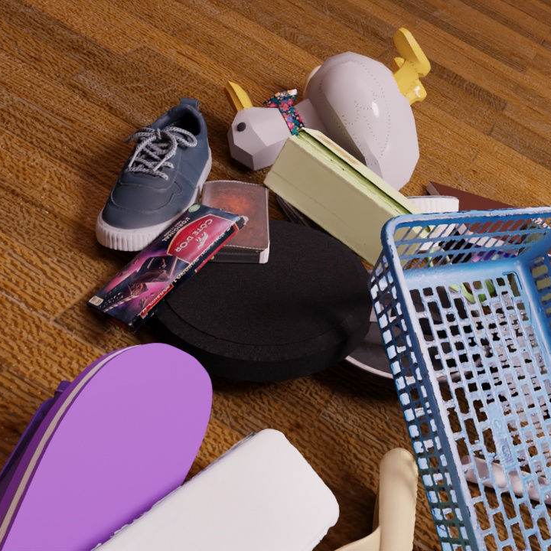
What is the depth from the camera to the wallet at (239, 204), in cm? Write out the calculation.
Opposite edges: (236, 180), (236, 262)
Real span parallel to the image plane ≈ 8.6 cm
Apparent span = 262 - 180 = 82 px
Focal length ≈ 700 px
Distance from the camera = focal length × real span / apparent span = 700 × 8.6 / 82 = 73.4 cm
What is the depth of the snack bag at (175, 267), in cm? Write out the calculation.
Opposite edges: (109, 316), (222, 210)
Real span parallel to the image plane ≈ 14.7 cm
Apparent span = √((222 - 109)² + (316 - 210)²) = 155 px
Distance from the camera = focal length × real span / apparent span = 700 × 14.7 / 155 = 66.4 cm
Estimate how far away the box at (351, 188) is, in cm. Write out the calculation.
Opposite edges: (272, 164), (381, 249)
Real span parallel to the image plane ≈ 15.4 cm
Apparent span = √((381 - 272)² + (249 - 164)²) = 138 px
Distance from the camera = focal length × real span / apparent span = 700 × 15.4 / 138 = 78.1 cm
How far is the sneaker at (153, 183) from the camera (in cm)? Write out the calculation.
Opposite edges: (190, 98), (131, 251)
Real span parallel to the image plane ≈ 17.7 cm
Apparent span = √((190 - 131)² + (251 - 98)²) = 164 px
Distance from the camera = focal length × real span / apparent span = 700 × 17.7 / 164 = 75.5 cm
